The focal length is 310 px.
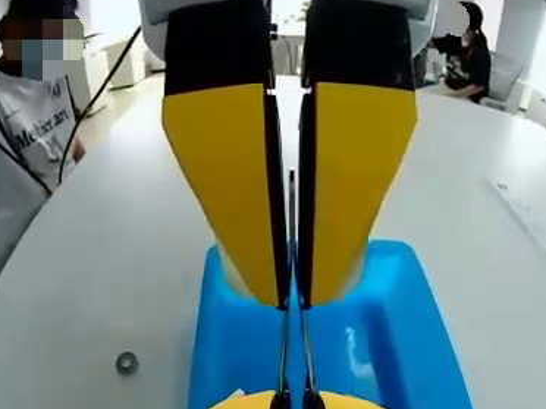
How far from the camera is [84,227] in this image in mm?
270

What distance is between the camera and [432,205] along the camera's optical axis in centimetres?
30.1

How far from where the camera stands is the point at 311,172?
0.060 m

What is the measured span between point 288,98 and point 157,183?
34.3 centimetres

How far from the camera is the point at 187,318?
0.630 feet

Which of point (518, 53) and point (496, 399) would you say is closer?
point (496, 399)

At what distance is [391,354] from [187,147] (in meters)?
0.170

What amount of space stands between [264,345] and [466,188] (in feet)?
1.037

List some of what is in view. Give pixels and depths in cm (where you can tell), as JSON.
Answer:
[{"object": "container", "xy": [408, 336], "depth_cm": 15.4}, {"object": "tweezers", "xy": [307, 339]}]

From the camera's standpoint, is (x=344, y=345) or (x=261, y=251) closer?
(x=261, y=251)

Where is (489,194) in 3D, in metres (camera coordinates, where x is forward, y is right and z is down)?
(0.332, 0.277, -0.024)

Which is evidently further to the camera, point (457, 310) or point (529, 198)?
point (529, 198)

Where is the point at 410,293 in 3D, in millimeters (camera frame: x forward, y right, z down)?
(162, 80, 51)

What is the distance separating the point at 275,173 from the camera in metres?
0.062

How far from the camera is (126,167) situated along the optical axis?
1.191 feet

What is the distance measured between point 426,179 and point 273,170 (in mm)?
341

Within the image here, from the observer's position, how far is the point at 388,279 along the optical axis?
18.4 centimetres

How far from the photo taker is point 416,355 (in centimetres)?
14.2
